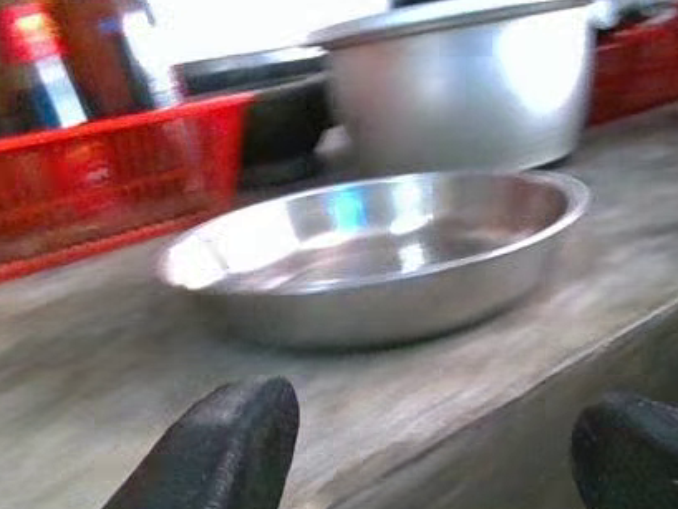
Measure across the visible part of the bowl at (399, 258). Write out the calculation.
True size ≈ 15.4 cm
Edges: (179, 289), (563, 236)
Size in pixels = √((563 - 179)² + (289 - 236)²) = 388 px
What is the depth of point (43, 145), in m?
0.41
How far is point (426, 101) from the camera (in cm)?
47.1
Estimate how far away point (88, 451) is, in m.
0.22
